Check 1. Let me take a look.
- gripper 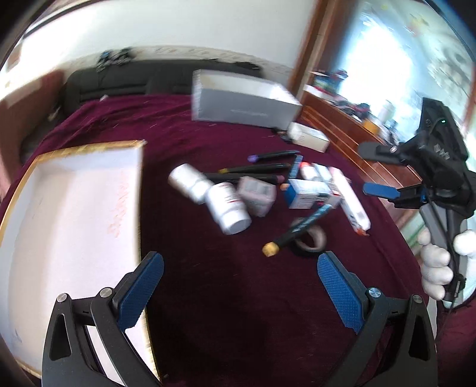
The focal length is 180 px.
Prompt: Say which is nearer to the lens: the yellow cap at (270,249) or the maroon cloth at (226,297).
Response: the maroon cloth

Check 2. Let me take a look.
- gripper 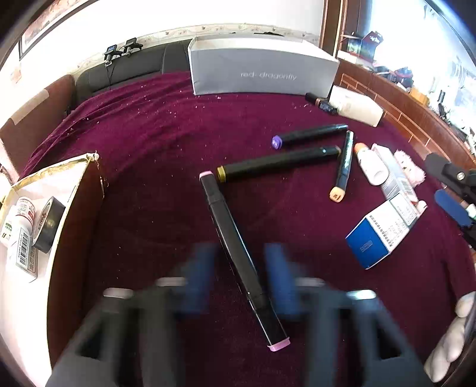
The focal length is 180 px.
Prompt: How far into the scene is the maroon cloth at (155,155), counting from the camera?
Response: 7.4 inches

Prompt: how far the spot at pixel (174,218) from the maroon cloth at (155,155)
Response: 3.7 inches

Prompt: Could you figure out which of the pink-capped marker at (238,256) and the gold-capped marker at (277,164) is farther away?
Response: the gold-capped marker

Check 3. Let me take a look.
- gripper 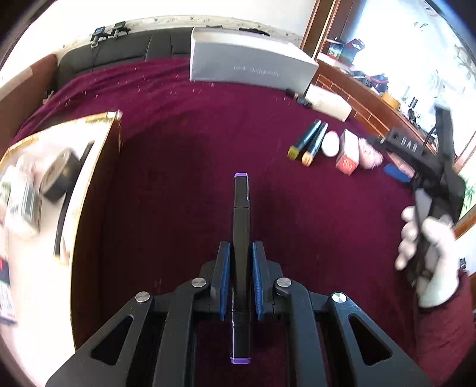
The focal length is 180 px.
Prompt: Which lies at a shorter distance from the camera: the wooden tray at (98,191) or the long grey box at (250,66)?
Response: the wooden tray

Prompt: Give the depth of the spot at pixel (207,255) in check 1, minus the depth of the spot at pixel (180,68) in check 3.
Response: -6.2 inches

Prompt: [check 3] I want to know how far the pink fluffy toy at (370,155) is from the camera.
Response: 9.5 inches

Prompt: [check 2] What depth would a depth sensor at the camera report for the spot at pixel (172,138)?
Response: 8.2 inches

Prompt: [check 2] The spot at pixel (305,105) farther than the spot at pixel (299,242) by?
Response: 6.3 inches

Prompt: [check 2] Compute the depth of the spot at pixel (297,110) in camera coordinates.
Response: 10.7 inches

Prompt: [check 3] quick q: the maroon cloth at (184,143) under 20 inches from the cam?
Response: yes

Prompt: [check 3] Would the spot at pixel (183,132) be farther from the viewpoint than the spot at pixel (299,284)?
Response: yes

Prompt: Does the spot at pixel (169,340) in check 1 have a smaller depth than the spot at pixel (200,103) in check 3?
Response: yes

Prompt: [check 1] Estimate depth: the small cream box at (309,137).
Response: 18.2 inches

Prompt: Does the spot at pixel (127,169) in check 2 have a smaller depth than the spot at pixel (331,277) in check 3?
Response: no

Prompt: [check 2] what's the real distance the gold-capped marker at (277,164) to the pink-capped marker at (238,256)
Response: 3.8 inches

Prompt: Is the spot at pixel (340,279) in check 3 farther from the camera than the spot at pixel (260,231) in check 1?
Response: no

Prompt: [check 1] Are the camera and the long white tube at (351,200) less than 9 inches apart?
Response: no

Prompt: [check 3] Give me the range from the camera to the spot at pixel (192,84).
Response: 12.0 inches

